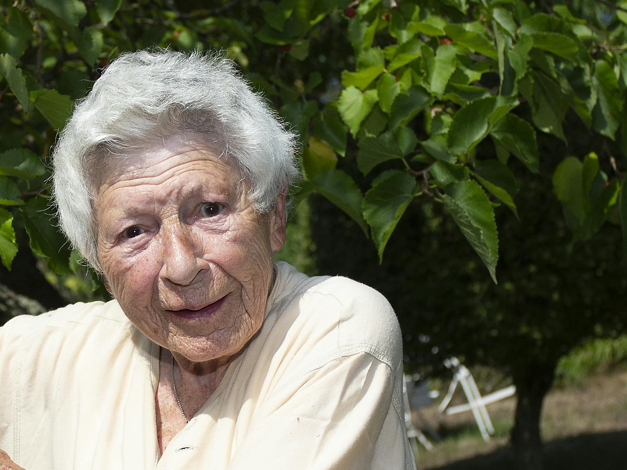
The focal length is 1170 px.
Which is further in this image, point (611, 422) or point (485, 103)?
point (611, 422)

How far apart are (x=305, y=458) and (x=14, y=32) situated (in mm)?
1316

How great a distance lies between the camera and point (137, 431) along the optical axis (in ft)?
5.92

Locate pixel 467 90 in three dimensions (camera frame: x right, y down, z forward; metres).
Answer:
(0.30, -0.28, 2.30)

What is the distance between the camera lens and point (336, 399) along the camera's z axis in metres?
1.54

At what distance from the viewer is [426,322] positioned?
7910mm

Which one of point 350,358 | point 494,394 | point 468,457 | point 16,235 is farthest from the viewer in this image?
point 494,394

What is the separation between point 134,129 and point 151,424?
0.46 metres

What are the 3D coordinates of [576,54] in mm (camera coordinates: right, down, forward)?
(521, -357, 2343)

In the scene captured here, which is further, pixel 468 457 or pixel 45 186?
pixel 468 457

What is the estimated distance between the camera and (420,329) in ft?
26.1

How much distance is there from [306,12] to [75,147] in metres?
1.07

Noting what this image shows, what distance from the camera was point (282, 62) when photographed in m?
3.59

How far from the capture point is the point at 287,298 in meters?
1.80

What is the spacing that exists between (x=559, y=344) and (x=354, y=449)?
6754mm

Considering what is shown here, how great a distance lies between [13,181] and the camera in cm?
211

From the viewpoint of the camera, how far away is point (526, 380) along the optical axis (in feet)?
27.5

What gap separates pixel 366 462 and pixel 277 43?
1.41 meters

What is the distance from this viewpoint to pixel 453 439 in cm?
1162

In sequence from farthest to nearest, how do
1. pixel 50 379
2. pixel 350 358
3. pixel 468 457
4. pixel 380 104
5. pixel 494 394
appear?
pixel 494 394, pixel 468 457, pixel 380 104, pixel 50 379, pixel 350 358

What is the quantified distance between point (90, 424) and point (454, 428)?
35.2 feet

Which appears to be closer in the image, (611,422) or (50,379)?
(50,379)

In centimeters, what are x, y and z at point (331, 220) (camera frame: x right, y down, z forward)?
(12, -10, 828)
